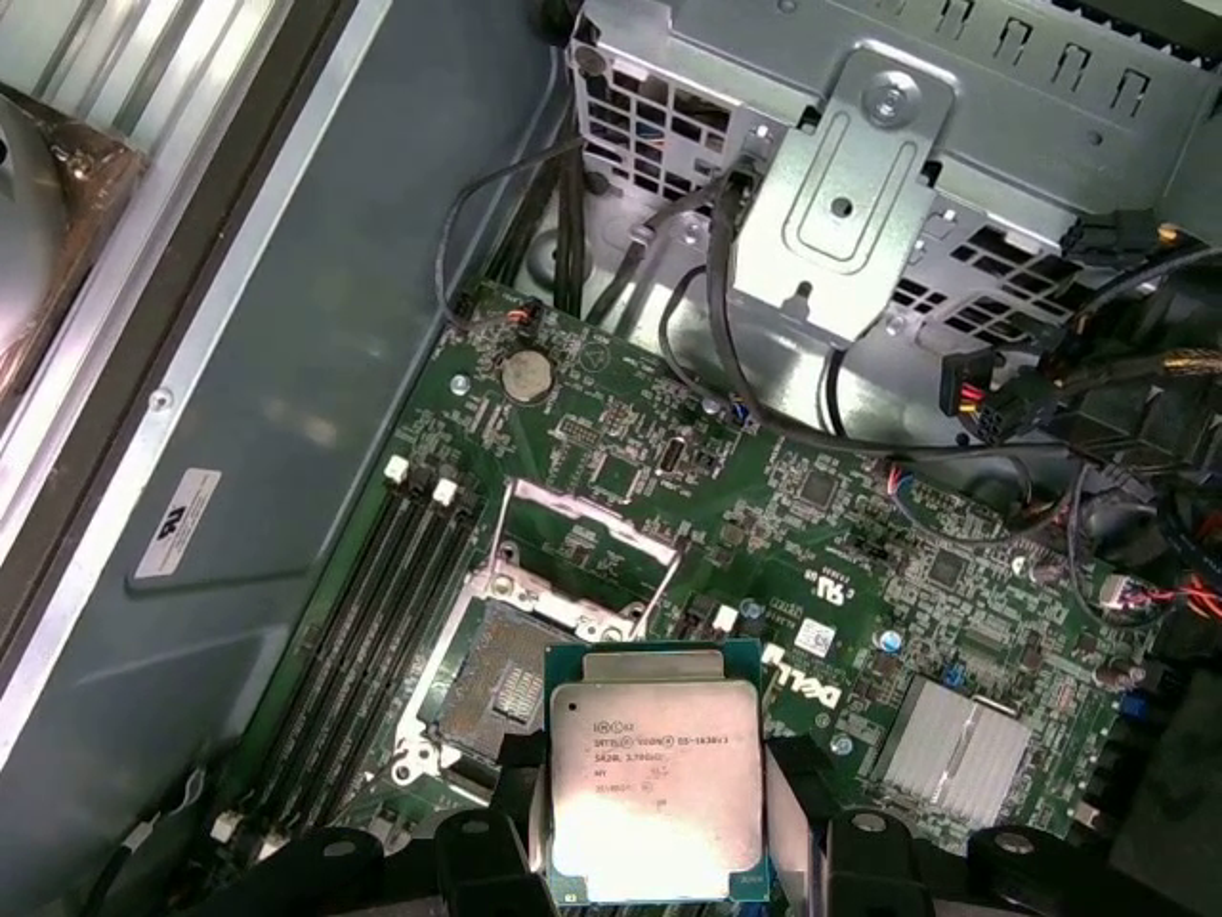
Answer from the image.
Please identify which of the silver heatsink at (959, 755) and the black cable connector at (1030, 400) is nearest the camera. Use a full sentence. Between the silver heatsink at (959, 755) and the black cable connector at (1030, 400), the one that comes first in depth is the black cable connector.
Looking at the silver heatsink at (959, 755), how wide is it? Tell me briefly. The width of the silver heatsink at (959, 755) is 1.9 inches.
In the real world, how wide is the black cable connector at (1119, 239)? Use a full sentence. The breadth of the black cable connector at (1119, 239) is about 0.6 inches.
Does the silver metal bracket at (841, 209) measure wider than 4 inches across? no
